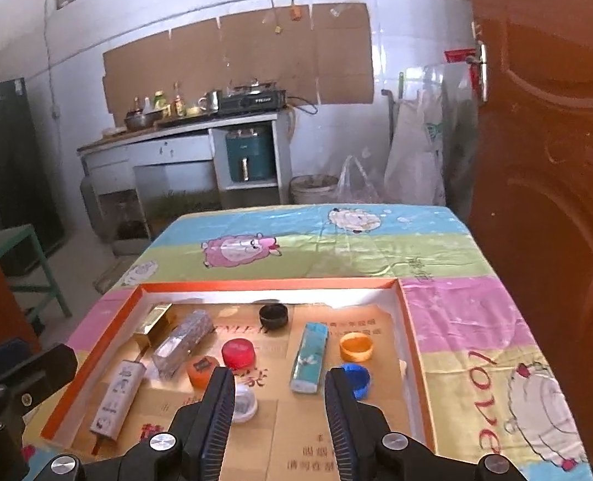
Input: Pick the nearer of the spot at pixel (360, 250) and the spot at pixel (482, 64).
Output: the spot at pixel (360, 250)
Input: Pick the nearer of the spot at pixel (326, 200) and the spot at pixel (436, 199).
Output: the spot at pixel (436, 199)
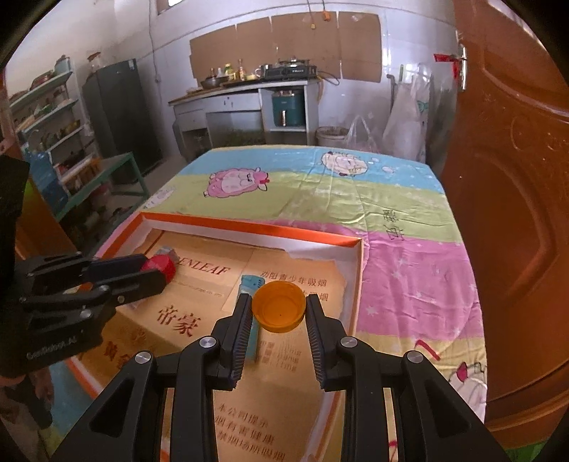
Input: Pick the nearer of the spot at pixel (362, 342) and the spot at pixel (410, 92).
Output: the spot at pixel (362, 342)
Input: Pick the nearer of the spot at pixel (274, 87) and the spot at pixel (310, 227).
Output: the spot at pixel (310, 227)
